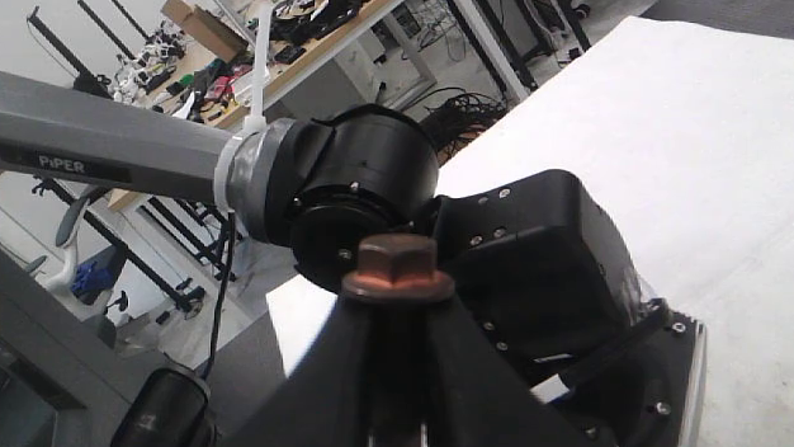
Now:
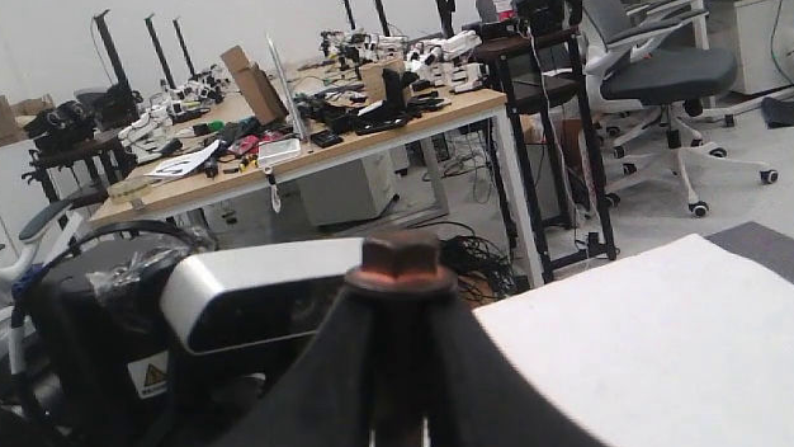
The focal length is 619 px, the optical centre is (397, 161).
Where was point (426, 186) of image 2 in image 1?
[407, 64]
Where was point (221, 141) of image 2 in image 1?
[196, 92]
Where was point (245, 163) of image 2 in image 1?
[225, 104]
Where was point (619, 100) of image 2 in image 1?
out of view
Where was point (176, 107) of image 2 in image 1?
[142, 75]
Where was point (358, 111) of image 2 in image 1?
[309, 16]
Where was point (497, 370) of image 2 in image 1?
on the gripper
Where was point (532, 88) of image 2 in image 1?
out of view
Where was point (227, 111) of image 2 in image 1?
[193, 61]
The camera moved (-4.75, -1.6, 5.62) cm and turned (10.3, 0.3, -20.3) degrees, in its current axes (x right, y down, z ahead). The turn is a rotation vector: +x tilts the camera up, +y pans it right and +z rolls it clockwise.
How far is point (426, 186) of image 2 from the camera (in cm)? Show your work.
In image 1: (407, 64)
Lens distortion: small
With the camera's turn undone = (407, 64) rotated by (-10.3, -0.3, 20.3) degrees = (417, 183)
Parallax in x = 417 - 426 = -9 px, too small to triangulate
Estimated depth ≈ 337.6 cm
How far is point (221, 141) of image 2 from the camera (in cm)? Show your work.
In image 1: (196, 92)
Lens distortion: small
With the camera's turn undone = (196, 92) rotated by (-10.3, -0.3, 20.3) degrees = (212, 136)
Parallax in x = 212 - 221 = -9 px, too small to triangulate
Estimated depth ≈ 205.5 cm
